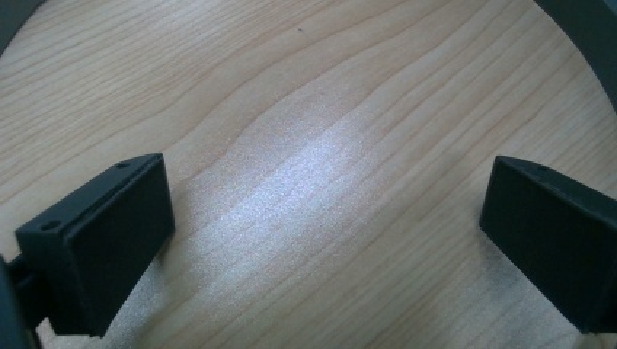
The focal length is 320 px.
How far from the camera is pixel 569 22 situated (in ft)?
0.42

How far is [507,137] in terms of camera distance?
0.367ft

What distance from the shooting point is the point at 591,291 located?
0.198 ft

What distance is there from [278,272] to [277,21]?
96 mm

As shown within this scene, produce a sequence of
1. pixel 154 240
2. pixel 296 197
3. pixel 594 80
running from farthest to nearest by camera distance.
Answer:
pixel 594 80
pixel 296 197
pixel 154 240

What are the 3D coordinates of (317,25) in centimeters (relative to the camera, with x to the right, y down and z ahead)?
(0.4, -6.0, 12.6)

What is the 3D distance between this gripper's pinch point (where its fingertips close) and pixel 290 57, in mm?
54

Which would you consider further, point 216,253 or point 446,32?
point 446,32

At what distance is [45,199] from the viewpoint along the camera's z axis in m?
0.10

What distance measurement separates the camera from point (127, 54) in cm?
11.5

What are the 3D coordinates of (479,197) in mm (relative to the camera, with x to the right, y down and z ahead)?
(57, 8, 103)

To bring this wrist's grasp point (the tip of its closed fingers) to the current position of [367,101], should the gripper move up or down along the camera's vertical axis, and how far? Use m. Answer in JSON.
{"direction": "up", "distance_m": 0.033}

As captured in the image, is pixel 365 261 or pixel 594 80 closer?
pixel 365 261

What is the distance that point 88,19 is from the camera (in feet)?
0.40

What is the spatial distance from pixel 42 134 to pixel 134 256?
0.07 meters

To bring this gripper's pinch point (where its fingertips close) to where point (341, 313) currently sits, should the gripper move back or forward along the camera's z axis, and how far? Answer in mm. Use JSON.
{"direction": "back", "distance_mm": 24}

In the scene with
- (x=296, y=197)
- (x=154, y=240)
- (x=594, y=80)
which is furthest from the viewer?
(x=594, y=80)

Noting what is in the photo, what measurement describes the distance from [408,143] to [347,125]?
0.02 m

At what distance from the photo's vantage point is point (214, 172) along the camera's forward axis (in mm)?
101

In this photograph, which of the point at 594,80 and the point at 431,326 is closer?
the point at 431,326

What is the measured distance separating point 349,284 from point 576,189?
0.06 metres

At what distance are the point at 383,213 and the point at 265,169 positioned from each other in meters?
0.04

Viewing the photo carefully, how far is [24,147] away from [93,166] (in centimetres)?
2.4

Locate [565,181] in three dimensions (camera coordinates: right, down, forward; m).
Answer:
(0.058, 0.002, 0.070)

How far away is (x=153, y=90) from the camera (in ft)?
0.36

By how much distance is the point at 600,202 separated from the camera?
0.06 m

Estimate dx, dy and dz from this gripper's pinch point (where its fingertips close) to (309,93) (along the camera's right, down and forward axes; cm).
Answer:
(-1.0, -3.6, 0.1)
